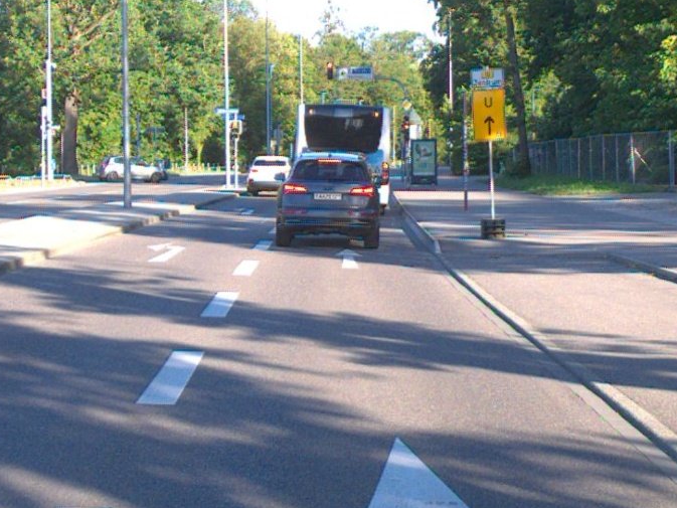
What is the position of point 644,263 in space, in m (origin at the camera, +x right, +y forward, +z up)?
(4.24, 22.57, -0.11)

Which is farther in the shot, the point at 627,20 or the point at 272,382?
the point at 627,20

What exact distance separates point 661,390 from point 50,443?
173 inches

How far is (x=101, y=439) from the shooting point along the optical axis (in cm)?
920

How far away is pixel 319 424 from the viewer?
9.84 m

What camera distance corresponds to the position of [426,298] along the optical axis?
19402 mm

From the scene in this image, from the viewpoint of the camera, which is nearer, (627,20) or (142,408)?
(142,408)

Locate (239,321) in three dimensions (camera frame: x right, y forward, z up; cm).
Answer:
(-98, 1613, -63)

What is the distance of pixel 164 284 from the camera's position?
20.5 m

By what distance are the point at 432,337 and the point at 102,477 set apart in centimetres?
723

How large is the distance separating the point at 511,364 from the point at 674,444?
3.79m

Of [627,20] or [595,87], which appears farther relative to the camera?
[595,87]

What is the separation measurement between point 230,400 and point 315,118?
3228 centimetres

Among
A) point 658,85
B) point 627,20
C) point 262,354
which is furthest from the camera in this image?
point 627,20

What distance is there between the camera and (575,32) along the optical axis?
70136 millimetres

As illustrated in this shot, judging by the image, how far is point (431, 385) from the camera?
459 inches

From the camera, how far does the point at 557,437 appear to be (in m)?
9.63

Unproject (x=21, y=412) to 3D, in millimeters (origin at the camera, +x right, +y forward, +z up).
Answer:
(-1936, 10002, -925)

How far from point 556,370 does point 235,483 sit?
5.05 m

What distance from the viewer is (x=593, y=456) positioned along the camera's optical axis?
29.2 ft

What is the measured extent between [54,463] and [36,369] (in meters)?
3.67

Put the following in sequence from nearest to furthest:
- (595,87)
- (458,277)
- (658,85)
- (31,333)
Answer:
(31,333), (458,277), (658,85), (595,87)

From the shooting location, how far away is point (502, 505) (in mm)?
7561
